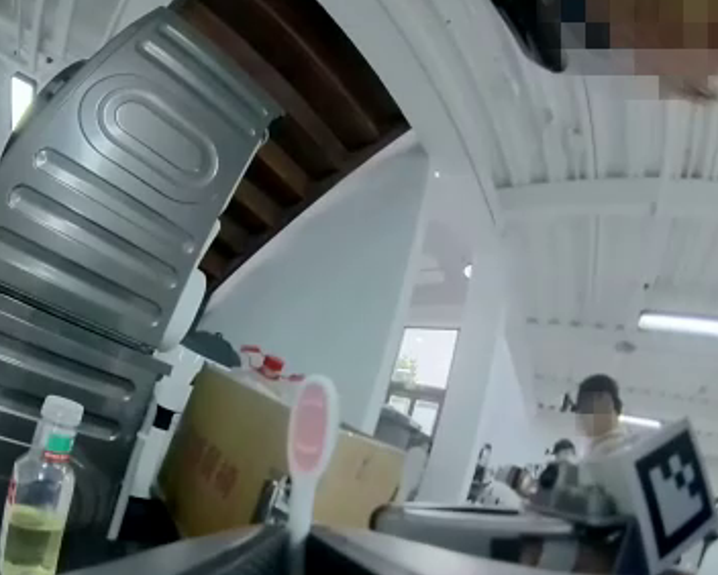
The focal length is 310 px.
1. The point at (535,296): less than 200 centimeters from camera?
no
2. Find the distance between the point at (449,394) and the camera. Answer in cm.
It's 187.7 centimeters away.
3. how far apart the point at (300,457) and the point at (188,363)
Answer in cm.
Estimated: 131.5 centimeters.
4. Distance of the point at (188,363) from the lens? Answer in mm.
1167 millimeters.
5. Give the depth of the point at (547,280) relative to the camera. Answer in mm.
It's roughly 2791 millimeters from the lens.
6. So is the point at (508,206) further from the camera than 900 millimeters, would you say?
yes
